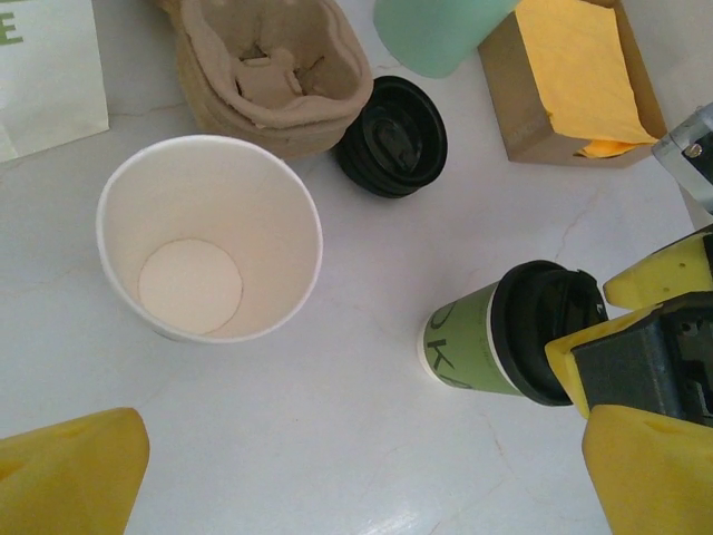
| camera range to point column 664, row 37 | 656 mm |
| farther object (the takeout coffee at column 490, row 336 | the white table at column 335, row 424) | the white table |
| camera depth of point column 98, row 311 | 260 mm |
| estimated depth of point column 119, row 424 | 86 mm |
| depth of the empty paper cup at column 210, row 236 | 281 mm |
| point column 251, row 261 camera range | 271 mm |
